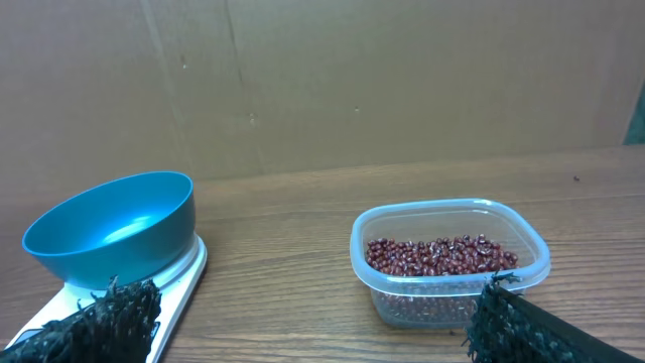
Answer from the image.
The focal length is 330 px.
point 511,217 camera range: 12 inches
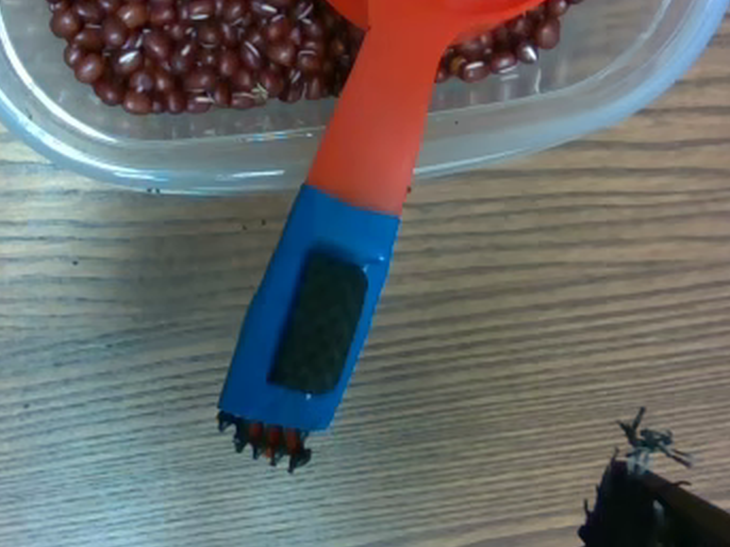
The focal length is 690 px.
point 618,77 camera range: 6 inches
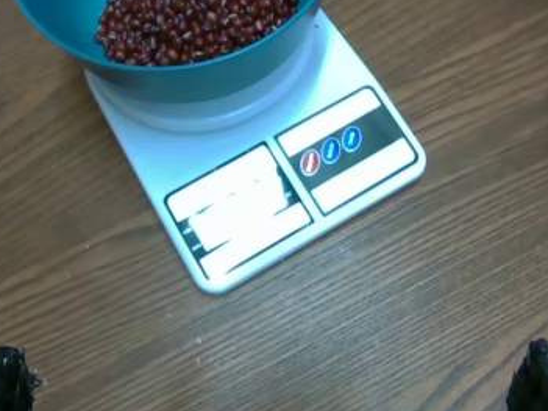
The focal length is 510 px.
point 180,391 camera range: 11 inches
